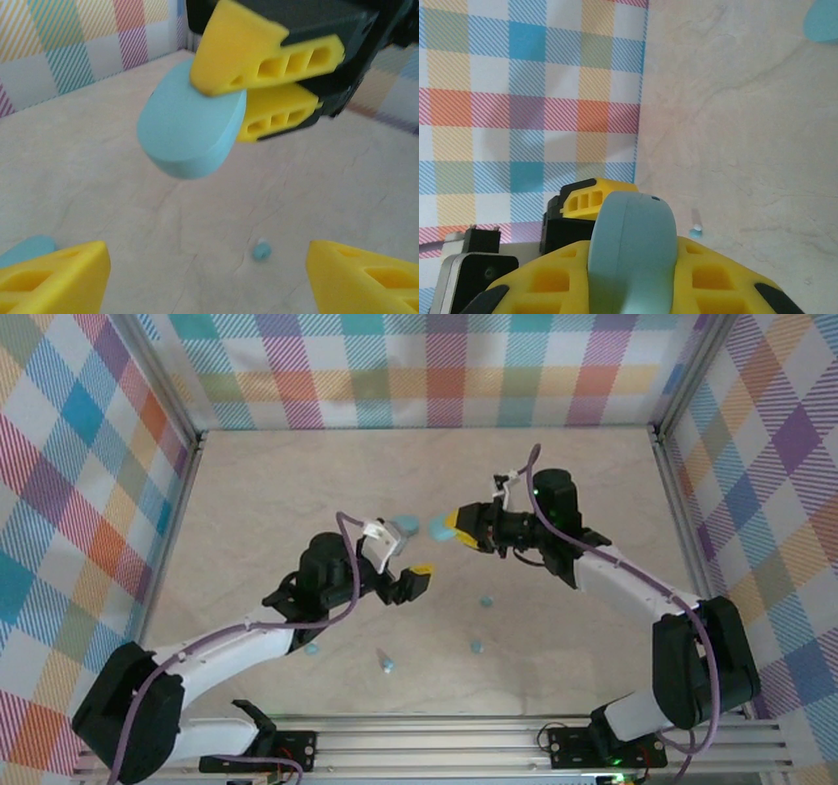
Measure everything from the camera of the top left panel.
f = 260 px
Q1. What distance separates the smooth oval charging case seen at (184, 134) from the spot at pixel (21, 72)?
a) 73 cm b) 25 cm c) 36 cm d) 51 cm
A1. d)

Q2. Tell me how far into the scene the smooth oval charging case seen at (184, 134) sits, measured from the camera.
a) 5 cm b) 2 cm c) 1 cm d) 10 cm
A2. d)

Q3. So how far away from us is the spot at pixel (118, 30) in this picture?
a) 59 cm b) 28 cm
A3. a)

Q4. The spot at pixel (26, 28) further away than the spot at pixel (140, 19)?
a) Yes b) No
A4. b)

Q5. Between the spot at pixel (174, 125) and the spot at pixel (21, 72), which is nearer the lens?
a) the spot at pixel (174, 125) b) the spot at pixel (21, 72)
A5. a)

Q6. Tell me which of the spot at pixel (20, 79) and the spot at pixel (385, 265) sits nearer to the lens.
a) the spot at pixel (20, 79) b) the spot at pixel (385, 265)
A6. b)

